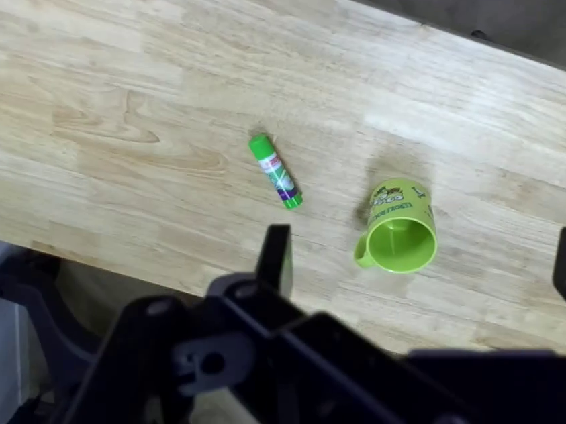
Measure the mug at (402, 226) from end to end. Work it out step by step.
Real size ≈ 12.0 cm
Edges: (389, 271), (416, 181)
Apparent size = √((416 − 389)² + (271 − 181)²) = 94 px
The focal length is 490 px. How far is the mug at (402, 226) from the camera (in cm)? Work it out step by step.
Depth = focal length × real size / apparent size = 490 × 12.0 / 94 = 62.6 cm
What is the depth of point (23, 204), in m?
0.74
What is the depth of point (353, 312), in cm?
79.1
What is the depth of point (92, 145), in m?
0.68
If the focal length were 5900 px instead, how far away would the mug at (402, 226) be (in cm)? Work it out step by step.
Depth = focal length × real size / apparent size = 5900 × 12.0 / 94 = 753.2 cm
